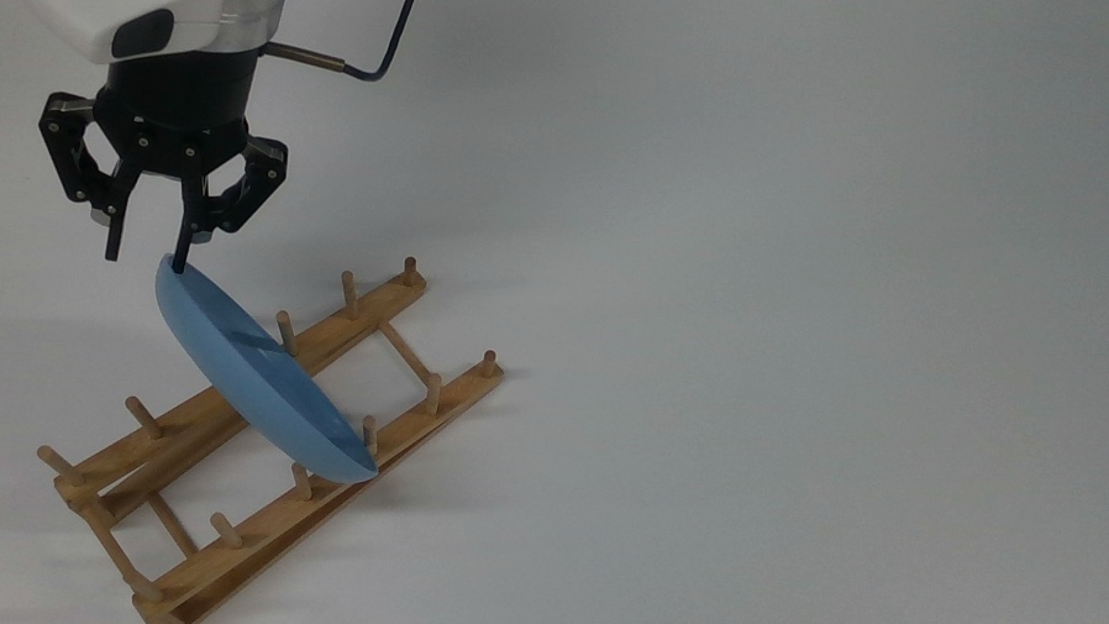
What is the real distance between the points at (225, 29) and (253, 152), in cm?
10.7
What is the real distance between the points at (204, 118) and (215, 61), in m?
0.034
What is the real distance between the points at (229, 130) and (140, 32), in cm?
11.2
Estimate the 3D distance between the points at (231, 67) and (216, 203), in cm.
11.9
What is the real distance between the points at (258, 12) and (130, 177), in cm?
14.0
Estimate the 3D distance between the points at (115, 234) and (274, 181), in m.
0.105
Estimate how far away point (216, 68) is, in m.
0.560
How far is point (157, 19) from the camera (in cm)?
50.9
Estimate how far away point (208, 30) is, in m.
0.530
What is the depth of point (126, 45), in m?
0.507
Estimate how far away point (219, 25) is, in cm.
53.4
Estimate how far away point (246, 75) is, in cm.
58.4
